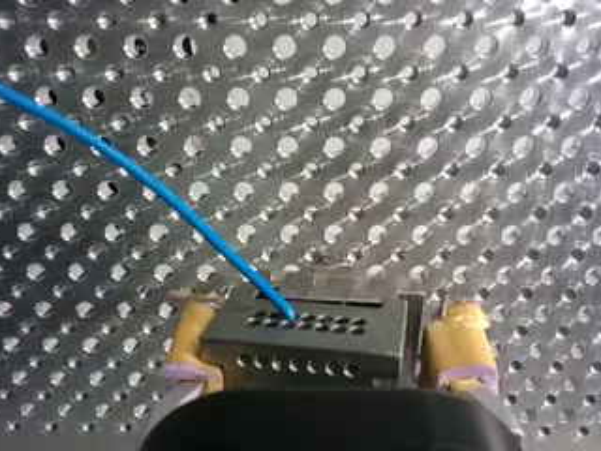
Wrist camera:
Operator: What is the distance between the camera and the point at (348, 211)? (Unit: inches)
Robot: 10.1 in
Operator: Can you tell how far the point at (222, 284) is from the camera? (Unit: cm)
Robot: 27.2 cm
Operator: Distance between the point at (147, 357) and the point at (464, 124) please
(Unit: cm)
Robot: 19.0 cm
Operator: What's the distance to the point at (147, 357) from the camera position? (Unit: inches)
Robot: 11.3 in
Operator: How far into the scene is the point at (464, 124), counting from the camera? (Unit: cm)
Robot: 24.0 cm
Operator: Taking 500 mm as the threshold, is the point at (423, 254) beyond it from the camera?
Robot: No
